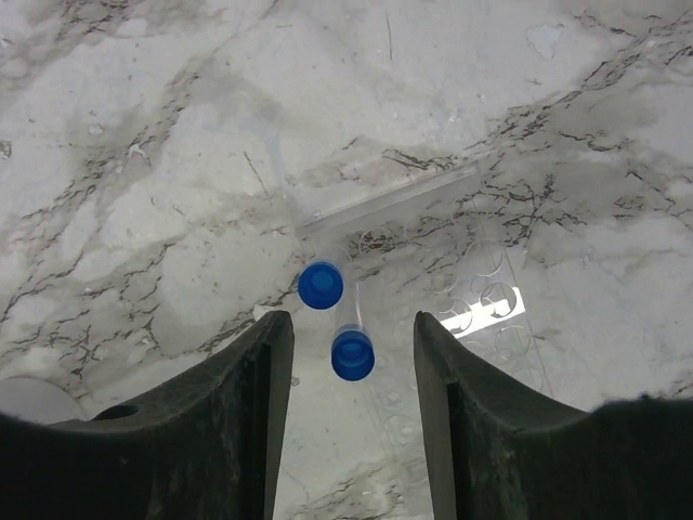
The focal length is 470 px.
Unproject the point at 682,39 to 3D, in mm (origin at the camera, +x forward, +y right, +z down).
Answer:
(201, 150, -98)

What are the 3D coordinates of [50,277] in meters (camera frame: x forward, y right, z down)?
(0.222, -0.136, 0.008)

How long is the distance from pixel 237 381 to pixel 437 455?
0.047 m

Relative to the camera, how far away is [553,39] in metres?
0.202

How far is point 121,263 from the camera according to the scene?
22.0 centimetres

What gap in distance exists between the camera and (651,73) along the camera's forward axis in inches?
8.00

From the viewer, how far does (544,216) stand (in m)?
0.213

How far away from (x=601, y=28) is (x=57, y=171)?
25.0 centimetres

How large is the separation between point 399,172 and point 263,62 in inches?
2.99

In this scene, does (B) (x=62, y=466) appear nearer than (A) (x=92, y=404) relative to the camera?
Yes

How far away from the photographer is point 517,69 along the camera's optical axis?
0.670 ft

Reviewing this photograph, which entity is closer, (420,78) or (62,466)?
(62,466)

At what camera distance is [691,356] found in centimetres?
22.1

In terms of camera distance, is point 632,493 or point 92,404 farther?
point 92,404

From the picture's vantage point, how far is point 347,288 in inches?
8.65

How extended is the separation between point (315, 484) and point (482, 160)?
0.177 metres

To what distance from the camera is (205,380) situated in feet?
0.301
